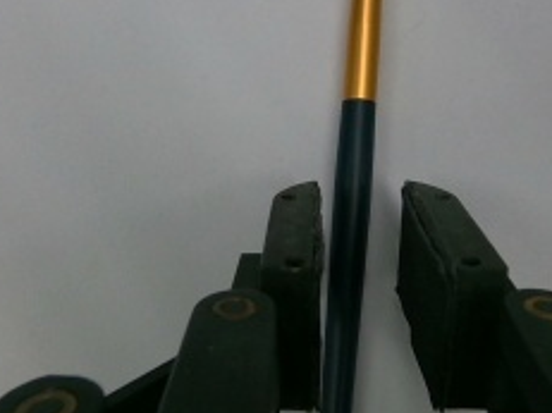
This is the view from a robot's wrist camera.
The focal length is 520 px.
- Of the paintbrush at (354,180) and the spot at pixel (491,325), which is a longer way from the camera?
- The paintbrush at (354,180)
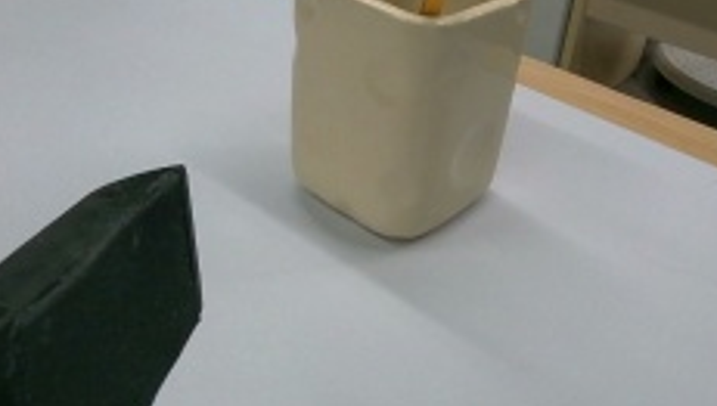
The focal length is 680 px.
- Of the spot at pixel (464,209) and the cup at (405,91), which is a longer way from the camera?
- The spot at pixel (464,209)
